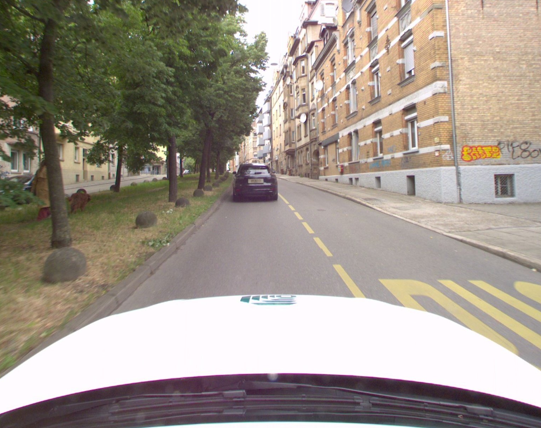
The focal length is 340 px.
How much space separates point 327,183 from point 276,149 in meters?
40.2

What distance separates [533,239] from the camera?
6.82 metres

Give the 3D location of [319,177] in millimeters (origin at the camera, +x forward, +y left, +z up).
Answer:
(32724, -4728, 3466)

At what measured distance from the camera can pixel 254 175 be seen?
14.2 metres

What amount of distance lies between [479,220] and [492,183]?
511cm

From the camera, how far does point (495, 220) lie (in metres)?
9.02

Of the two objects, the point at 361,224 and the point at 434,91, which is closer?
the point at 361,224

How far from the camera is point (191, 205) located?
11840mm

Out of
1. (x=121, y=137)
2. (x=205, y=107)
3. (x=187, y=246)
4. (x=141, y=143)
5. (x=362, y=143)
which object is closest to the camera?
(x=187, y=246)

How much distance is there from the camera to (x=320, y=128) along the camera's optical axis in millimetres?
31854

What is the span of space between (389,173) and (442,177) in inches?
179

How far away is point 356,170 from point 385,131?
5162mm

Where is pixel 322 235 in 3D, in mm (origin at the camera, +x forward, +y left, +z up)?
(7696, -1147, -448)

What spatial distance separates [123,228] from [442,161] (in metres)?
11.3

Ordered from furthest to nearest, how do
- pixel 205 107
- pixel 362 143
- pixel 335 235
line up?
1. pixel 362 143
2. pixel 205 107
3. pixel 335 235

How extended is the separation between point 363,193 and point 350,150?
7950 mm

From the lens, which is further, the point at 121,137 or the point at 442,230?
the point at 121,137

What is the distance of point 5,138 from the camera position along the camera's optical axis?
486 cm

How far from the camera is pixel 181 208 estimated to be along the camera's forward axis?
36.4ft

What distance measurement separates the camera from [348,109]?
77.2 ft

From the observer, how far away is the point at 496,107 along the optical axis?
12.9 metres

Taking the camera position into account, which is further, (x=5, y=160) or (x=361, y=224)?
(x=361, y=224)

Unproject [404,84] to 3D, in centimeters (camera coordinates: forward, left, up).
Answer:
(1504, -609, 579)
